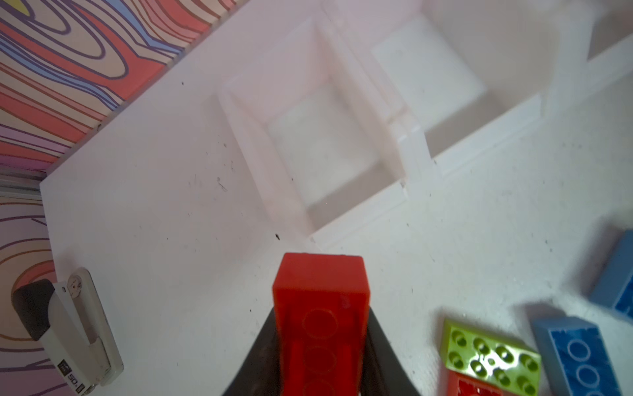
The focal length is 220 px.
(1) A point one quarter of the way from the red lego at column 321, row 285 toward the lime green lego at column 478, row 353 lies on which side of the red lego at column 321, row 285, right or left?
Solution: Right
(2) If a divider were set up midway between the red lego at column 321, row 285 and the blue brick at column 577, row 363, which compartment would the blue brick at column 577, row 363 end up in, from the camera's view: right or left?
Solution: Right
(3) Horizontally in the camera view, the space between the blue brick at column 577, row 363 and the lime green lego at column 478, row 353 lies on which side of the blue brick at column 577, row 363, left or right?
Solution: Left
(4) In a depth image where larger numbers mean farther from the camera, which would have the smaller value, the red lego at column 321, row 285 or the lime green lego at column 478, row 353?
Solution: The red lego
(5) Plotting raw top-origin pixel (x, y) centers on a standard y-up chart, which point sits nearer the chart's top, the lime green lego at column 478, row 353 or the red lego at column 321, row 285?
Solution: The lime green lego
(6) After applying np.flipud to the image, which would appear higher, the red lego at column 321, row 285 or the lime green lego at column 478, row 353?
Solution: The lime green lego
